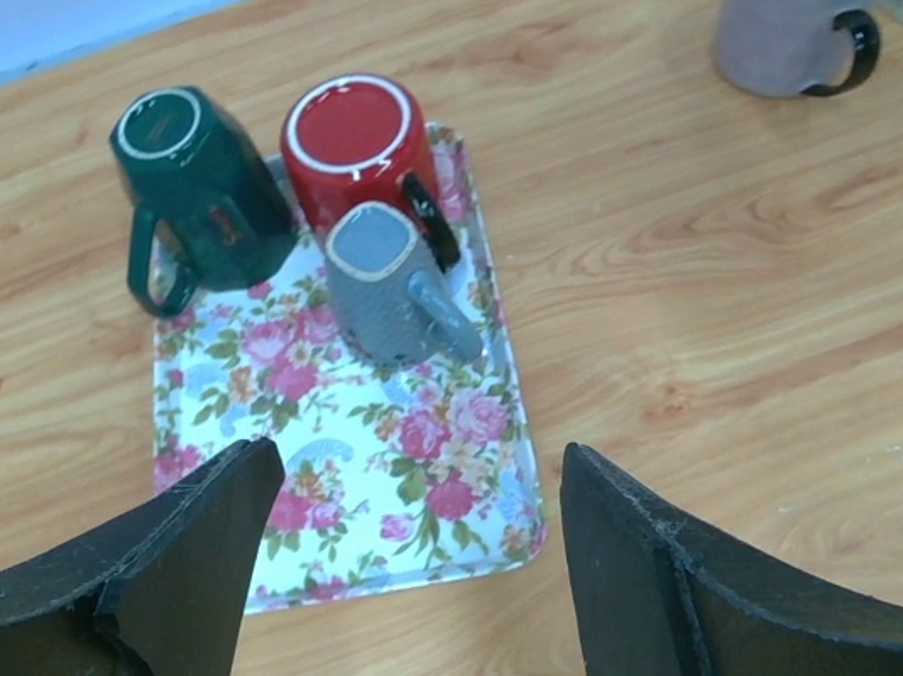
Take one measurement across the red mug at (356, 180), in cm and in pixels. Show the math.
True size ~ 7.9 cm
Edges: (296, 197), (432, 161)
Size in the image = sqrt((432 - 296)**2 + (197 - 161)**2) = 141 px
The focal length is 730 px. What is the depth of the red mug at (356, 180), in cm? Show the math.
Distance = focal length * true size / size in the image = 730 * 7.9 / 141 = 40.9 cm
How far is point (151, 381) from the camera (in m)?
0.462
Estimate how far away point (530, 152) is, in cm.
48.9
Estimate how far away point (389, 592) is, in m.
0.390
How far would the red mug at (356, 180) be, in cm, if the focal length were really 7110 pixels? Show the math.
Distance = focal length * true size / size in the image = 7110 * 7.9 / 141 = 398.4 cm
